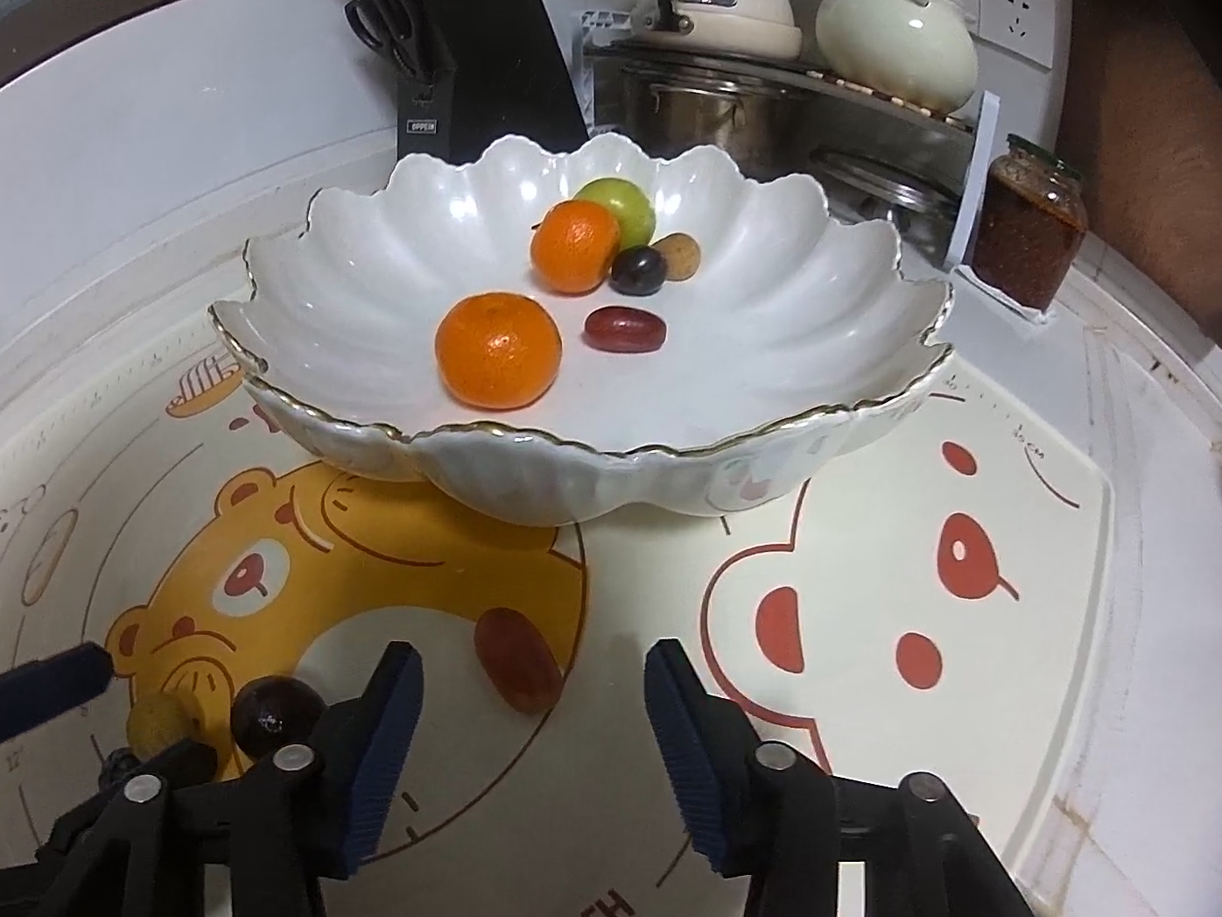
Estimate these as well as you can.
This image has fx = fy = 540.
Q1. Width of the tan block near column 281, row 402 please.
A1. I don't see the tan block anywhere in the frame.

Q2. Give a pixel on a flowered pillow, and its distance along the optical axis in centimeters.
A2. I can't see the flowered pillow here.

Q3. At which pixel can you see a white scalloped bowl, and how far away, in centimeters?
A3. column 832, row 434, 10.2 cm

Q4. Give the pixel coordinates of a dark plum.
A4. column 277, row 715

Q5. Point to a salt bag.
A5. I can't spot any salt bag.

Q6. How long is it, the red date near column 518, row 673?
A6. 3.1 cm

